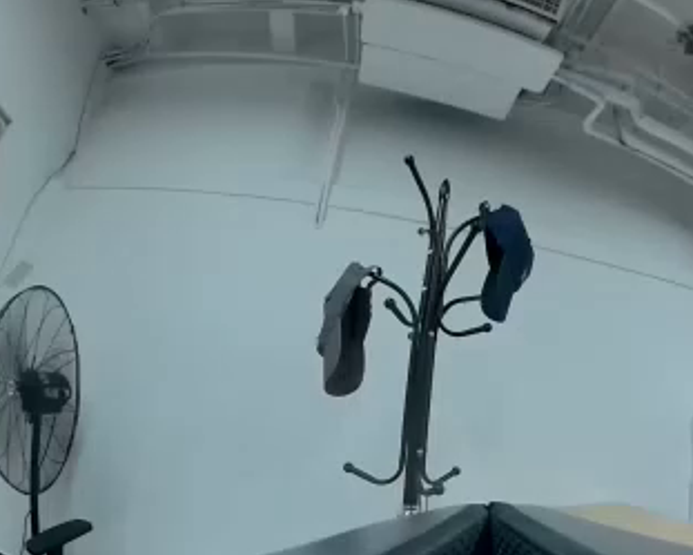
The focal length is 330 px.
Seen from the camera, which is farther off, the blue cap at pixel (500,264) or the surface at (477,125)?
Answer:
The surface at (477,125), it's more distant.
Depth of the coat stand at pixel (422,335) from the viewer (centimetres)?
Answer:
Around 71.7 centimetres.
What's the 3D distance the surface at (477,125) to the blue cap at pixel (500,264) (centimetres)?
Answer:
They're about 180.0 centimetres apart.
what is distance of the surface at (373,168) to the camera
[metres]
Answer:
Looks like 1.990 metres.
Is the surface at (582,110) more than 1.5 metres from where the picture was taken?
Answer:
Yes.
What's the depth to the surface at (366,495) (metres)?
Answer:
The camera is 1.329 metres from the surface at (366,495).
